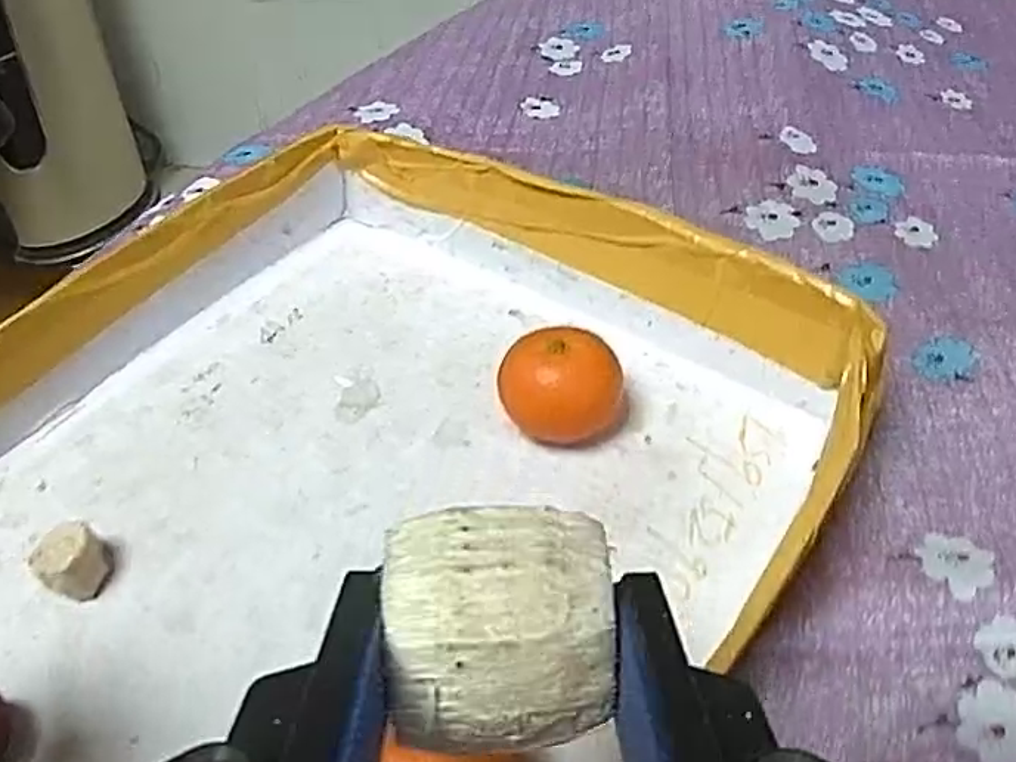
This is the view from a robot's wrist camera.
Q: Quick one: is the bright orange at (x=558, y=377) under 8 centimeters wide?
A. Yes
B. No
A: A
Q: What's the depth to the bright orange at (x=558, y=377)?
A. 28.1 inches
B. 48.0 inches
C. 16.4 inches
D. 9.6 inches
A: D
